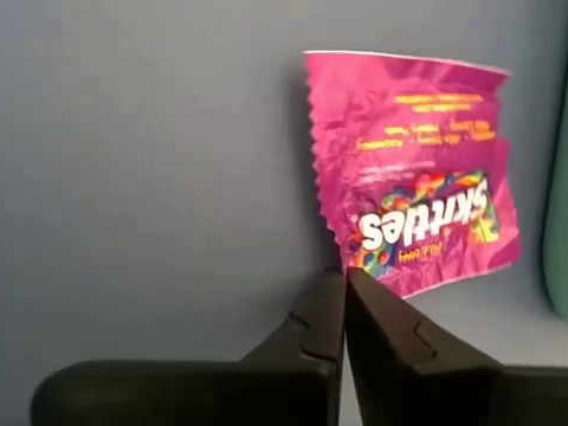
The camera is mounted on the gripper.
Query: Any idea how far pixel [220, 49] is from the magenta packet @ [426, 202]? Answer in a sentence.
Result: They're about 68 mm apart.
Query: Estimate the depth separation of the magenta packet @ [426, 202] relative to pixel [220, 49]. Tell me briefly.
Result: About 24 mm further away.
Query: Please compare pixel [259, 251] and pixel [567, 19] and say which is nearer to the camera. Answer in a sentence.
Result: Pixel [259, 251] is nearer the lens.
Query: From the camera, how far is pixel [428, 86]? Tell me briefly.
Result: Somewhere near 104 mm.
